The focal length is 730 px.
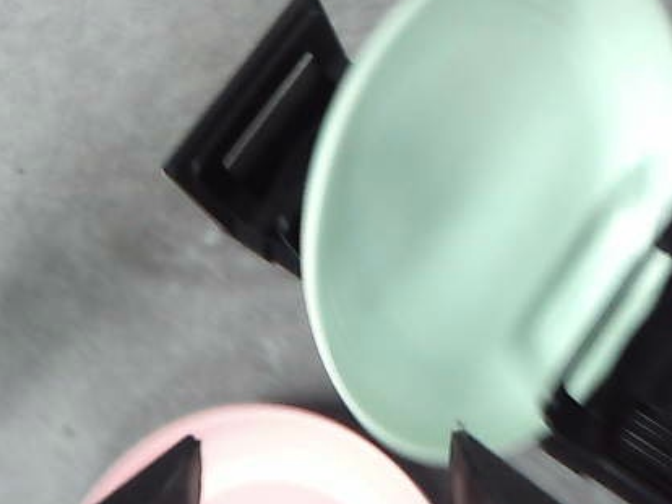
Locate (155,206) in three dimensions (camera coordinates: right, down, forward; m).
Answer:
(-0.109, -0.027, 0.442)

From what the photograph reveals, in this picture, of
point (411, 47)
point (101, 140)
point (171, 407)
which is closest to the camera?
point (411, 47)

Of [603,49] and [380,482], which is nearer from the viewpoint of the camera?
[603,49]

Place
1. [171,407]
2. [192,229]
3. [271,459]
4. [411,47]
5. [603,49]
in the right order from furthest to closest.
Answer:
[192,229]
[171,407]
[271,459]
[603,49]
[411,47]

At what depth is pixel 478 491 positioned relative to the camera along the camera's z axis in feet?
0.323

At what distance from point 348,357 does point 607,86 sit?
158mm

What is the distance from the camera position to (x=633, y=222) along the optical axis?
0.329m

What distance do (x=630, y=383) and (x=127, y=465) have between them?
0.252 meters

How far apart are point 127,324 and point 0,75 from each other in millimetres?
221

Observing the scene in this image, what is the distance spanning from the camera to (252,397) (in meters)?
0.384

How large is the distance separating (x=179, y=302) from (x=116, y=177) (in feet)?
0.324

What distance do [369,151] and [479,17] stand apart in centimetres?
6.1

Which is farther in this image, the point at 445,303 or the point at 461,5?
the point at 445,303

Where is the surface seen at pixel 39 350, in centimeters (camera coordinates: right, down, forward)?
(-17.5, 5.8, 42.7)

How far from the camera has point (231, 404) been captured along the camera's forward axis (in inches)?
15.16

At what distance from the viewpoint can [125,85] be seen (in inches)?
18.94

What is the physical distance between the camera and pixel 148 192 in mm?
447

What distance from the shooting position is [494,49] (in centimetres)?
27.2

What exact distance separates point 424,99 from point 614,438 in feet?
0.573

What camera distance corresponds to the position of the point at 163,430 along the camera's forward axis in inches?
15.29

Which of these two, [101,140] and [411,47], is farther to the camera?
[101,140]

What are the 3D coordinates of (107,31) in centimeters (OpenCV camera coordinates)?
(-15.4, -14.9, 50.1)

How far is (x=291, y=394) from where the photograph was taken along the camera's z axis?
37.9 centimetres
